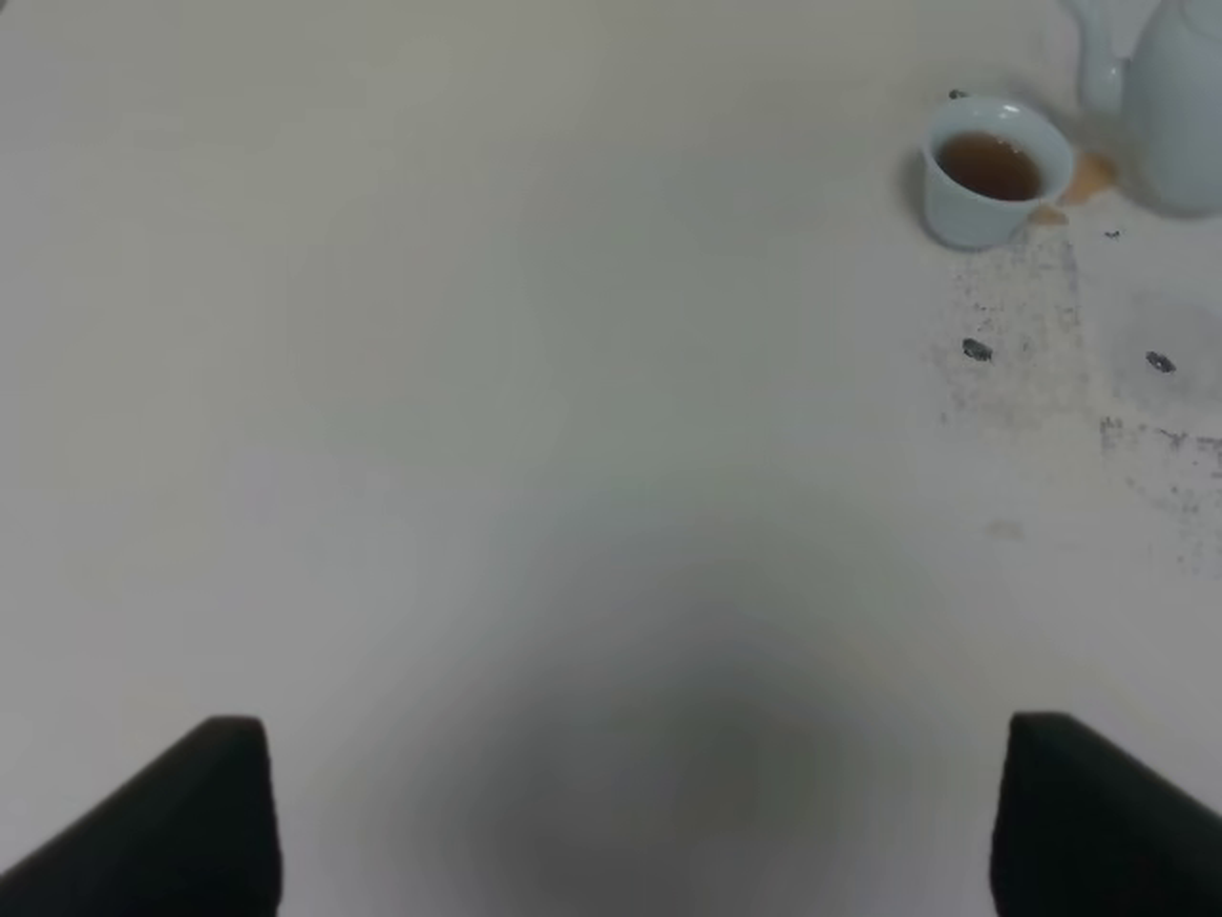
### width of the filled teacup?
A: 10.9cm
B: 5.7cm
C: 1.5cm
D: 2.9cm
B

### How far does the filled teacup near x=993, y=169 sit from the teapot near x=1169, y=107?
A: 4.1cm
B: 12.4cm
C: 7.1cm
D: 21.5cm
C

